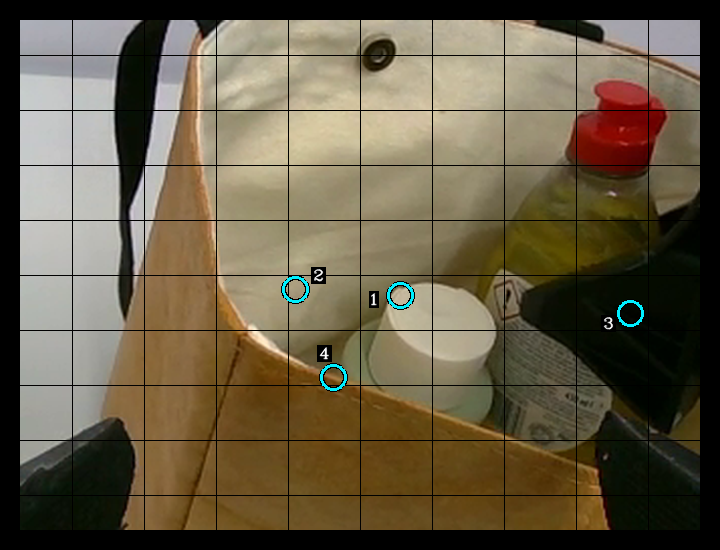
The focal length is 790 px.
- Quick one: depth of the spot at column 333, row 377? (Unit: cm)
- 15.1 cm
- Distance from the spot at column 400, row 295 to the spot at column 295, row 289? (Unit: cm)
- 5.6 cm
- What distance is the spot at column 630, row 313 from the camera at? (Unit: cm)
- 27.4 cm
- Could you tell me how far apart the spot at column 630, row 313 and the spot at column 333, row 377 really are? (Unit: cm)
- 15.9 cm
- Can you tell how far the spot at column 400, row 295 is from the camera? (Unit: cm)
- 32.9 cm
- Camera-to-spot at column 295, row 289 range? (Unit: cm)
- 36.0 cm
